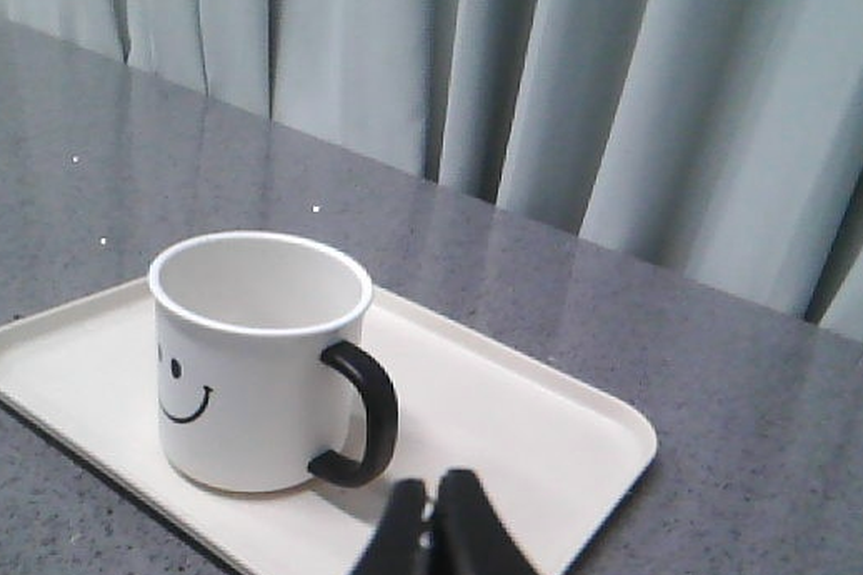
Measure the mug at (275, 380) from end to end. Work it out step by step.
Real size ~ 11.8 cm
Edges: (265, 232), (283, 487)
Size in pixels = sqrt((283 - 265)**2 + (487 - 232)**2) = 256 px
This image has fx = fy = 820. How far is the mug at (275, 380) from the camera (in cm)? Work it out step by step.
Depth = focal length * real size / size in pixels = 820 * 11.8 / 256 = 37.8 cm
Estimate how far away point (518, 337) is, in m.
0.523
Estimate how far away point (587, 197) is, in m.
0.710
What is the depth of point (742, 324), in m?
0.585
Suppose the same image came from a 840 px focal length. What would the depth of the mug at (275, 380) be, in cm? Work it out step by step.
Depth = focal length * real size / size in pixels = 840 * 11.8 / 256 = 38.7 cm
